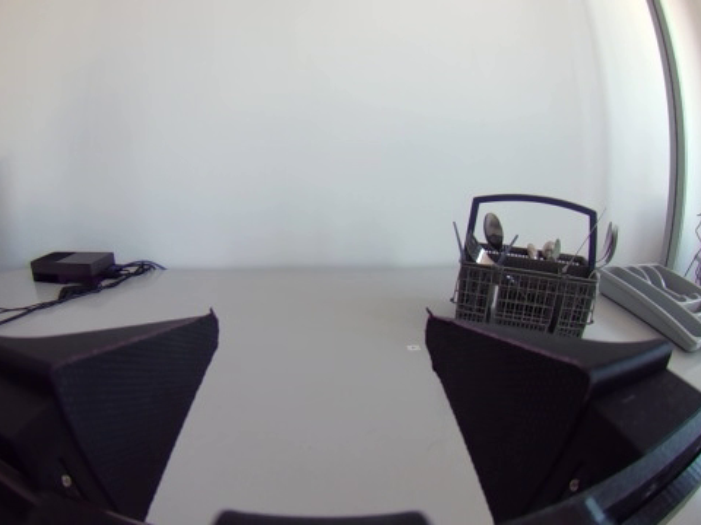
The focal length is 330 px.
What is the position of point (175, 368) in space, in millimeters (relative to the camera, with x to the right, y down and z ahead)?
(-44, 28, 74)

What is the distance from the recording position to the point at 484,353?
0.078m

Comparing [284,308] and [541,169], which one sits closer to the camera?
[284,308]

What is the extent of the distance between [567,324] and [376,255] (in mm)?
507

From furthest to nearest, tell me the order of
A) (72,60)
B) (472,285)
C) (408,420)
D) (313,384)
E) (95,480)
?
(72,60)
(472,285)
(313,384)
(408,420)
(95,480)

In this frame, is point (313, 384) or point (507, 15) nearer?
point (313, 384)

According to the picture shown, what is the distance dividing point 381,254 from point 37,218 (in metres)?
1.059

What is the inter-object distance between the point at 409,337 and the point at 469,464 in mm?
254

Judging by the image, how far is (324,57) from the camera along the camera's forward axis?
67.2 cm

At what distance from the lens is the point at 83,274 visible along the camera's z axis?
1.940 ft

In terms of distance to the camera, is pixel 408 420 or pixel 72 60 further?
pixel 72 60

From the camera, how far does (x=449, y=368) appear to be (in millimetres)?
96

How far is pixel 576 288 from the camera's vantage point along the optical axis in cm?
38.0

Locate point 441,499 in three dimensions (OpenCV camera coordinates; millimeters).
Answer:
(79, 196, 215)

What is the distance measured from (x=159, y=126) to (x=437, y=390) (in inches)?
31.86

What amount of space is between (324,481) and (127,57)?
978mm

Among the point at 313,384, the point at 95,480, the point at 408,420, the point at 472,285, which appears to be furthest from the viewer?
the point at 472,285

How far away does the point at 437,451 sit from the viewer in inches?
10.66

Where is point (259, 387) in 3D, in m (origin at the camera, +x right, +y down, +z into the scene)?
(-0.105, 0.150, 0.363)

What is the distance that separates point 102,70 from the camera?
59.2cm

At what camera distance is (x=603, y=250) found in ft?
2.953

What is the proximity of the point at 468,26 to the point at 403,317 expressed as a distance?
75.4 cm

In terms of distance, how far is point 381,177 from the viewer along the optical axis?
2.533 ft
